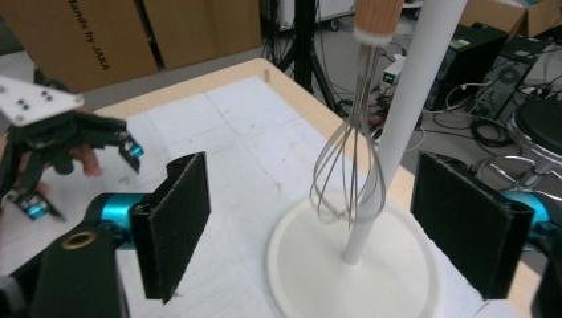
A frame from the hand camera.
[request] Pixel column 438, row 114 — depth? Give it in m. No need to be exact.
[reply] Roughly 1.6 m.
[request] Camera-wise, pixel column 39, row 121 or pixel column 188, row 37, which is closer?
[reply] Pixel column 39, row 121 is closest.
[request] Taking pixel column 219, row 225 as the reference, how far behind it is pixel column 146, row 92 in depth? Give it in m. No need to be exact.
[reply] About 1.4 m further away.
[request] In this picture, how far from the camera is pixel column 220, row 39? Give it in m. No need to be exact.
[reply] 2.0 m, roughly.
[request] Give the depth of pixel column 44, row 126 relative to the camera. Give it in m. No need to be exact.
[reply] That's 0.3 m.
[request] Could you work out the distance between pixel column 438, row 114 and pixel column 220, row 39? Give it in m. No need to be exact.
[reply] That's roughly 1.5 m.
